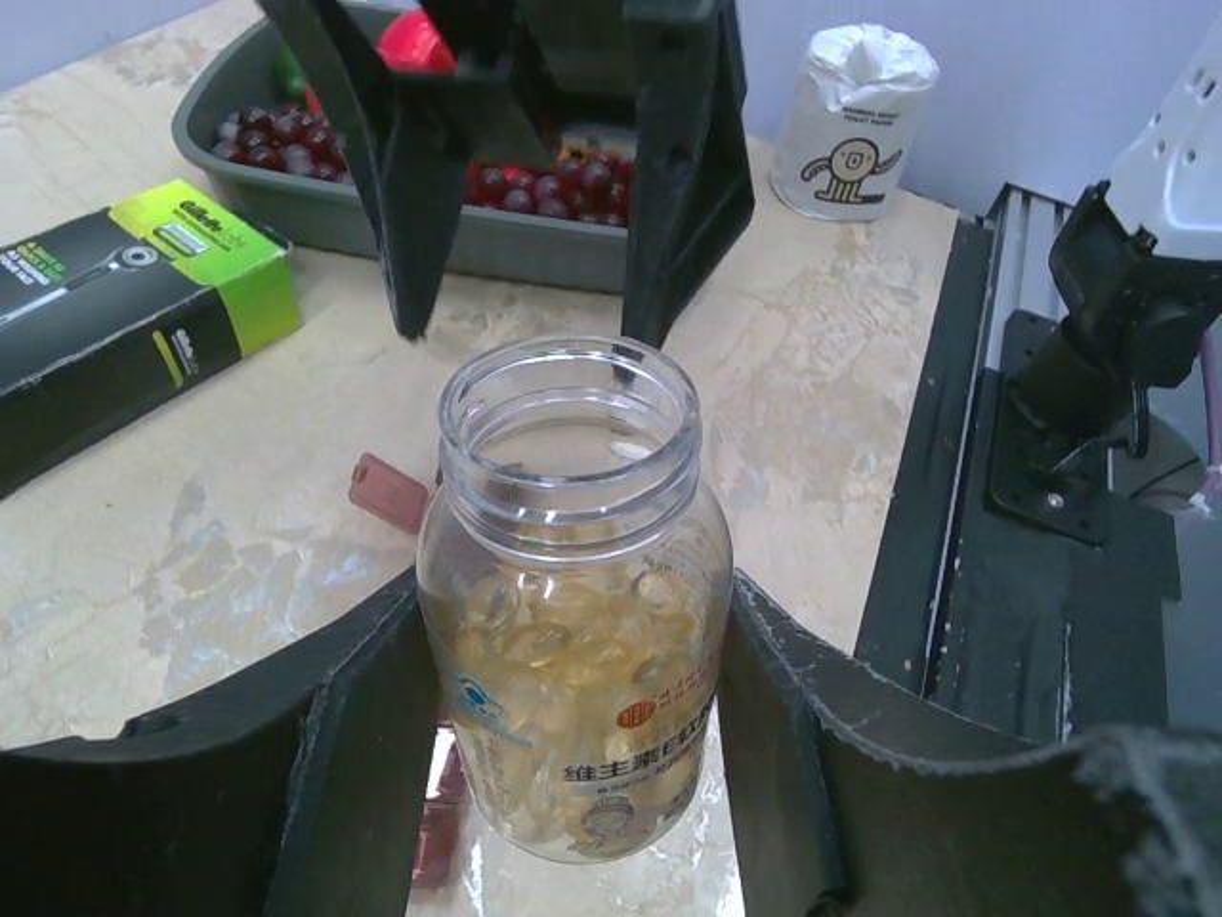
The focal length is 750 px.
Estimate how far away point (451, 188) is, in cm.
28.6
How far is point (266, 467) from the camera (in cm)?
38.5
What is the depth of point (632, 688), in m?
0.106
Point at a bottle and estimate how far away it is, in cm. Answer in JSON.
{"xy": [575, 564], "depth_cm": 9.8}
